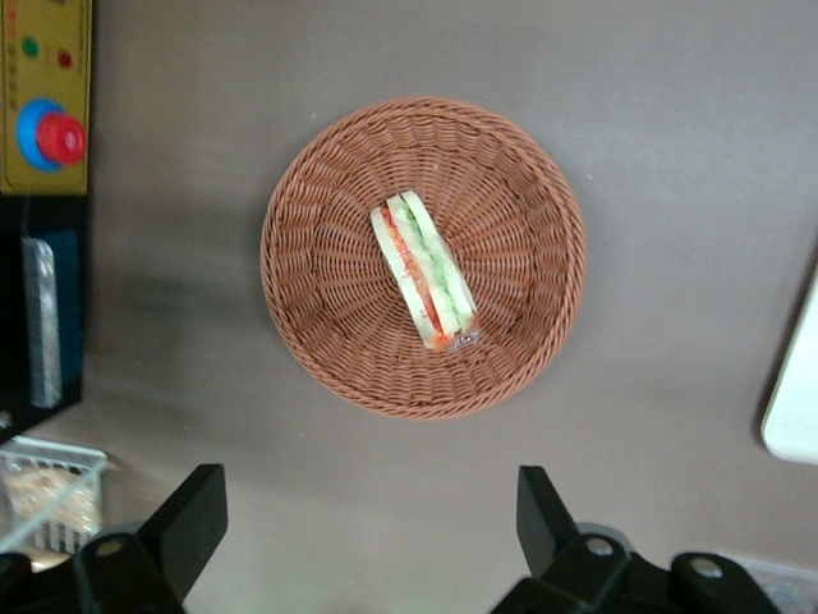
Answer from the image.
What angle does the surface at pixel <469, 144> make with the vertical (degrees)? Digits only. 31
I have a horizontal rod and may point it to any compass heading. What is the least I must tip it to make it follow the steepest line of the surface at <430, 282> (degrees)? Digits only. 47
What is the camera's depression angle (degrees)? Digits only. 74
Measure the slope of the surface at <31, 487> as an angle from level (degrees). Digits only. 13
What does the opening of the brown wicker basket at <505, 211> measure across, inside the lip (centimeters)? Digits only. 27.5
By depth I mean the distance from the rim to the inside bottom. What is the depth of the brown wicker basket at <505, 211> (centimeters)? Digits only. 4.3
